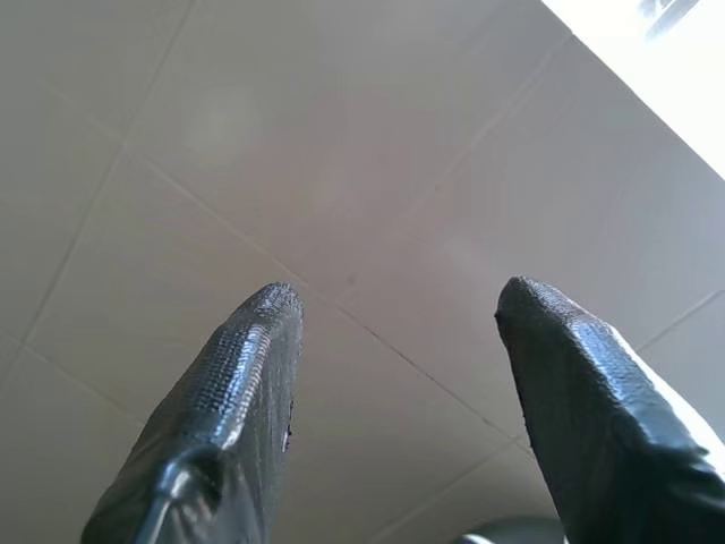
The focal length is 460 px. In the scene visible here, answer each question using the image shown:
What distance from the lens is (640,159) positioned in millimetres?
304

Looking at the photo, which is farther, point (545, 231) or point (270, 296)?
point (545, 231)

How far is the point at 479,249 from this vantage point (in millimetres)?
342

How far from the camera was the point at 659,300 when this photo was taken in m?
0.34

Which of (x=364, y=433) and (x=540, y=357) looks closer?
(x=540, y=357)

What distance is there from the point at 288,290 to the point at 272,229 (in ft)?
0.90

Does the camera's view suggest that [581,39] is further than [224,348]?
Yes

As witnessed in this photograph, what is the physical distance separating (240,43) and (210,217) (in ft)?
0.43

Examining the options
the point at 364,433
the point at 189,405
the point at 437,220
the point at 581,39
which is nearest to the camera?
the point at 189,405

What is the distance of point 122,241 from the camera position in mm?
387

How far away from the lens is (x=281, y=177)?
13.50 inches

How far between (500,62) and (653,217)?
15.1 centimetres

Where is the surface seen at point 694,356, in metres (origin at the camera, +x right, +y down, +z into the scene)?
(0.256, 0.069, 0.352)

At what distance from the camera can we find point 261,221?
36.0 cm

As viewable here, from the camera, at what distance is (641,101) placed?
291 millimetres

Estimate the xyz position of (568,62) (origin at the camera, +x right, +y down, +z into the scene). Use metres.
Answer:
(0.129, -0.128, 0.287)

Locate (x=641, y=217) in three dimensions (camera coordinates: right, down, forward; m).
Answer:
(0.194, -0.034, 0.318)

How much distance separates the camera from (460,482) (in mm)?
438

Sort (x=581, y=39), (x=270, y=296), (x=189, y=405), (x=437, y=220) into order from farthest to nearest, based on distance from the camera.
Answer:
1. (x=437, y=220)
2. (x=581, y=39)
3. (x=270, y=296)
4. (x=189, y=405)

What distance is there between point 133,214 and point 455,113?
0.873ft

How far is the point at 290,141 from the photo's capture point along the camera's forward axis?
0.33m

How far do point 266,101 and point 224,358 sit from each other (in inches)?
11.38

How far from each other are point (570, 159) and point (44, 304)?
46.6 cm
